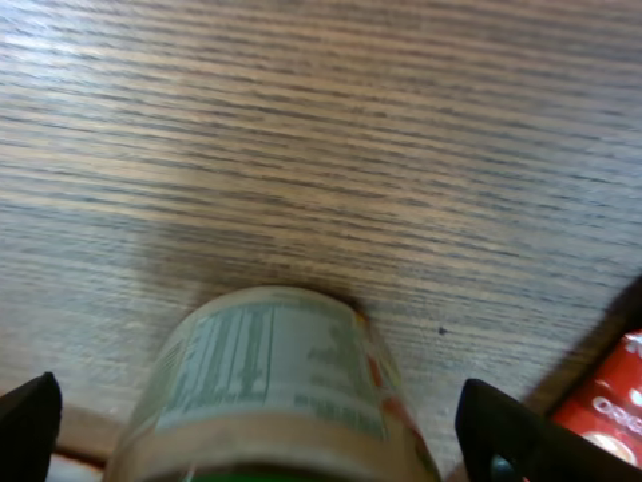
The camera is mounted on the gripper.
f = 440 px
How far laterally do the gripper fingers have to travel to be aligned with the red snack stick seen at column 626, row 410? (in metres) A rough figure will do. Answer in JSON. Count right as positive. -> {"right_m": 0.10}
